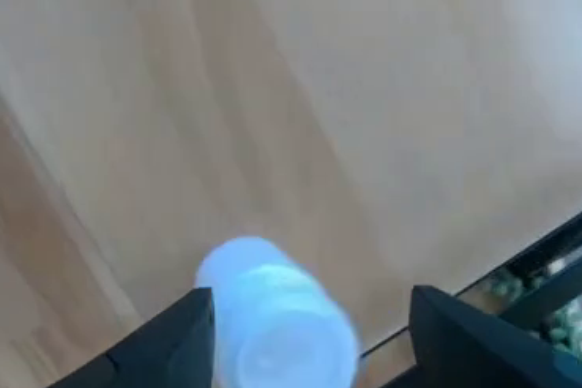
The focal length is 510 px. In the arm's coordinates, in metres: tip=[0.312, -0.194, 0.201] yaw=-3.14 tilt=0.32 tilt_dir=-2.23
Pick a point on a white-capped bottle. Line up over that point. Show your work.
White-capped bottle: pixel (278, 336)
Going straight down, the gripper lands at: (319, 303)
Error right in the image ≈ -0.009 m
Error up in the image ≈ -0.006 m
Image right, in the arm's axes = (cos(yaw), sin(yaw)) = (cos(-3.14), sin(-3.14)) = (-1.000, -0.002)
Image up, in the arm's axes = (-sin(yaw), cos(yaw)) = (0.002, -1.000)
Move = error right × image right + error up × image up = -0.009 × (-1.000, -0.002) + (-0.006) × (0.002, -1.000) = (0.009, 0.006) m
Goal = tip + move = (0.312, -0.194) + (0.009, 0.006) = (0.321, -0.188) m
Distance to move = √(0.009² + 0.006²) = 0.011 m
Lined up already (within 0.02 m)? 0.011 < 0.02, so yes
